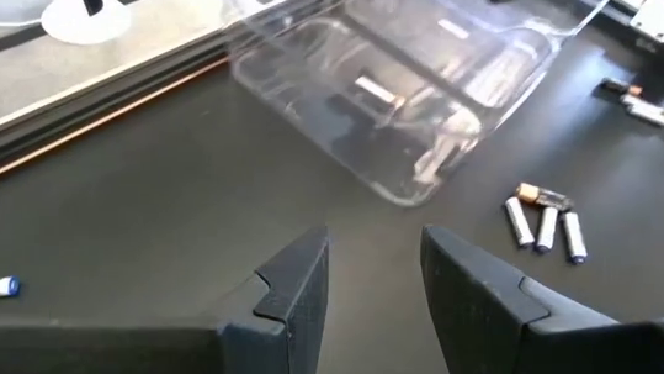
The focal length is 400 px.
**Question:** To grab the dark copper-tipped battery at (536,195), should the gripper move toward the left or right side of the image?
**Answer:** right

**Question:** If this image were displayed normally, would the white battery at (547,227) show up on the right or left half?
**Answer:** right

